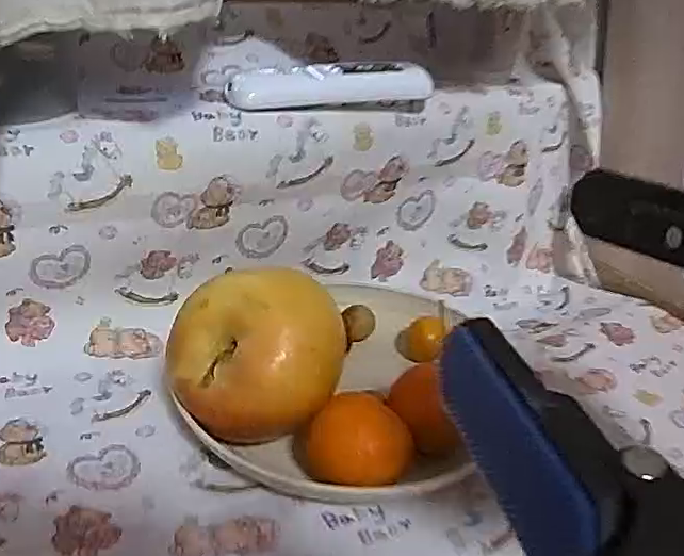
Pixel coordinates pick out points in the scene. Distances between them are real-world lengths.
Pixel <77, 271> is how far from pixel <335, 314>?
Answer: roughly 6.1 in
Give me the depth of pixel <335, 314>.
Answer: Around 12.5 in.
Depth reading at pixel <196, 36>?
Answer: Its depth is about 18.1 in.
Depth reading at pixel <588, 67>?
Answer: The camera is 21.4 in from pixel <588, 67>.
How far away from the viewer does pixel <622, 99> sit?
Answer: About 20.7 in.
i need the depth for pixel <77, 271>
Answer: 14.1 in or so.
Give me the depth of pixel <29, 272>.
Answer: Somewhere near 13.4 in.
Please determine how far apart pixel <196, 36> and pixel <20, 44> are.
Answer: That's roughly 7.0 in.
